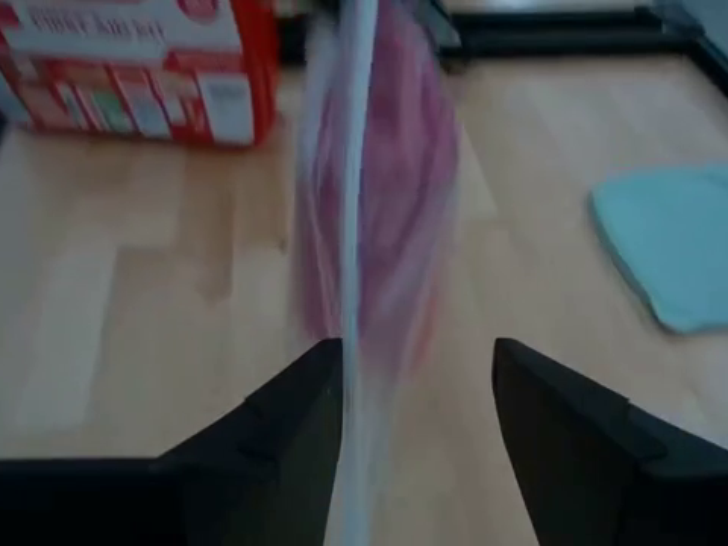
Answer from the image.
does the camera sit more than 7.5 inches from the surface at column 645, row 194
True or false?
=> true
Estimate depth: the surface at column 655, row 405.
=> 12.3 inches
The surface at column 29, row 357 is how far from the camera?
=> 12.6 inches
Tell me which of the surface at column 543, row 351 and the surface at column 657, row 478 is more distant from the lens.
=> the surface at column 543, row 351
